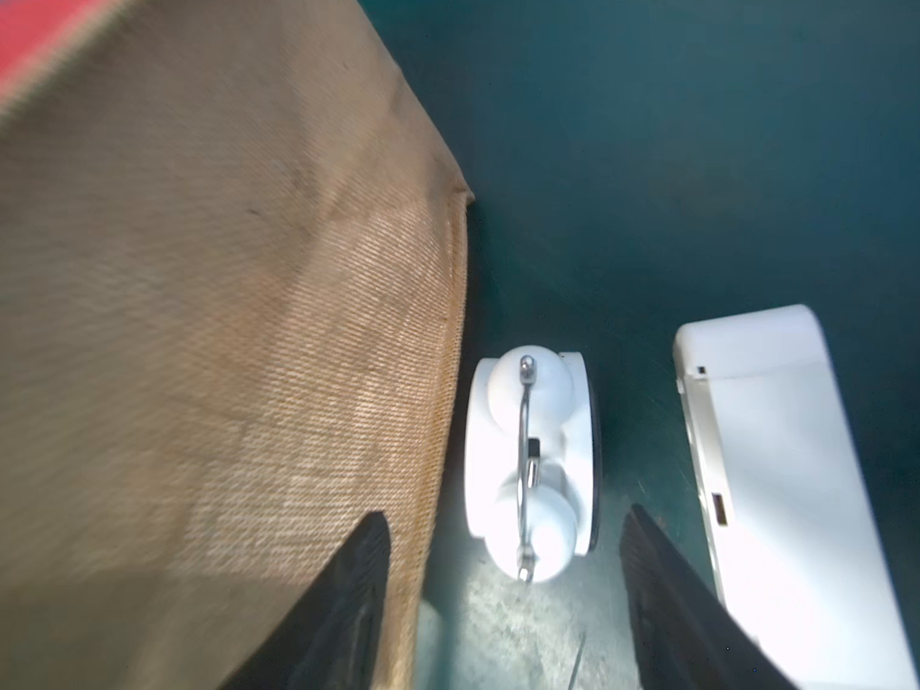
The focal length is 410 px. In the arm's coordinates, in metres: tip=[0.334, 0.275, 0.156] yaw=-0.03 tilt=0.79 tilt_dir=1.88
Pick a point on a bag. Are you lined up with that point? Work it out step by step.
Bag: pixel (164, 279)
Where the gripper would land, going straight down: (532, 520)
Error right in the picture ≈ -0.075 m
Error up in the picture ≈ 0.060 m
Picture right, in the arm's axes = (cos(yaw), sin(yaw)) = (cos(-0.03), sin(-0.03)) = (1.000, -0.030)
Picture up, in the arm's axes = (-sin(yaw), cos(yaw)) = (0.030, 1.000)
Move = error right * picture right + error up * picture up = -0.075 * (1.000, -0.030) + 0.060 * (0.030, 1.000) = (-0.073, 0.062) m
Goal = tip + move = (0.334, 0.275) + (-0.073, 0.062) = (0.261, 0.337) m
Length of the move = sqrt((-0.073)^2 + 0.062^2) = 0.096 m
Lined up (within 0.02 m)? 0.096 >= 0.02, so no
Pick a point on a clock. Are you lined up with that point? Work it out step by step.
Clock: pixel (530, 461)
Where the gripper would land, going straight down: (532, 520)
Error right in the picture ≈ -0.001 m
Error up in the picture ≈ 0.017 m
Picture right, in the arm's axes = (cos(yaw), sin(yaw)) = (cos(-0.03), sin(-0.03)) = (1.000, -0.030)
Picture up, in the arm's axes = (-sin(yaw), cos(yaw)) = (0.030, 1.000)
Move = error right * picture right + error up * picture up = -0.001 * (1.000, -0.030) + 0.017 * (0.030, 1.000) = (0.000, 0.017) m
Goal = tip + move = (0.334, 0.275) + (0.000, 0.017) = (0.334, 0.292) m
Length of the move = sqrt(0.000^2 + 0.017^2) = 0.017 m
Lined up (within 0.02 m)? 0.017 < 0.02, so yes
